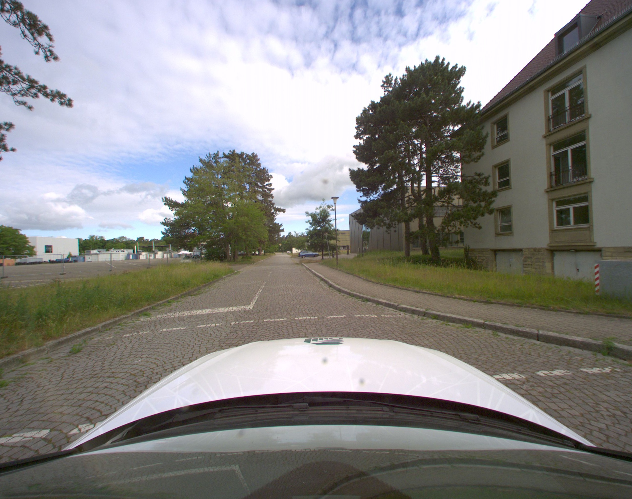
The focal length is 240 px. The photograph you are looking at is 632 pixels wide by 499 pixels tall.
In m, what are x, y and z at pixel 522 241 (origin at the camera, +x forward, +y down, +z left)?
(17.08, -0.44, -14.56)

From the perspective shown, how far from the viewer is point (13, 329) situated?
12.5ft

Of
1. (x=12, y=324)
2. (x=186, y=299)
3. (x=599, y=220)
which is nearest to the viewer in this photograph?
(x=12, y=324)

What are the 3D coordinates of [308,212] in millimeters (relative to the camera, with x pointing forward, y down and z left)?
(30044, -4506, 1507)

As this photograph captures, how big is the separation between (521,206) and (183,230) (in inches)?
1566

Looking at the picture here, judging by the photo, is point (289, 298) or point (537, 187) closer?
point (289, 298)

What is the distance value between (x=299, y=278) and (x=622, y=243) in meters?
16.6

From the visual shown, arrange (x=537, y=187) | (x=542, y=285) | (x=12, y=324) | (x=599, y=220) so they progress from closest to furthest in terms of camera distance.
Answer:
1. (x=12, y=324)
2. (x=542, y=285)
3. (x=599, y=220)
4. (x=537, y=187)

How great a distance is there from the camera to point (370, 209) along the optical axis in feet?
64.7

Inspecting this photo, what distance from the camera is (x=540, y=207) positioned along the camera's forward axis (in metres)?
15.8

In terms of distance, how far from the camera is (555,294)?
570 centimetres

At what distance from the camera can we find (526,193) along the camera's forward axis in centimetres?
1664

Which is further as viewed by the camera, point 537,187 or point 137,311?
point 537,187

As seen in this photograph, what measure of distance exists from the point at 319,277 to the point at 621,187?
52.7 ft

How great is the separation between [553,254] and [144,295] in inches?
876

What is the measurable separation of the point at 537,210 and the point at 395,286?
47.5 ft

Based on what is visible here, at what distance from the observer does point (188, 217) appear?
31.8m

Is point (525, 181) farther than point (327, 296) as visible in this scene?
Yes

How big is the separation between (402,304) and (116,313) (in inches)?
295

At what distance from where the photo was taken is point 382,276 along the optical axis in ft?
34.6

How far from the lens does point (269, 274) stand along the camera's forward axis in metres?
16.0

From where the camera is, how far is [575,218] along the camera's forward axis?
1570 cm

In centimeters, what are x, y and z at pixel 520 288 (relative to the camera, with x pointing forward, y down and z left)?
(620, 105, -524)
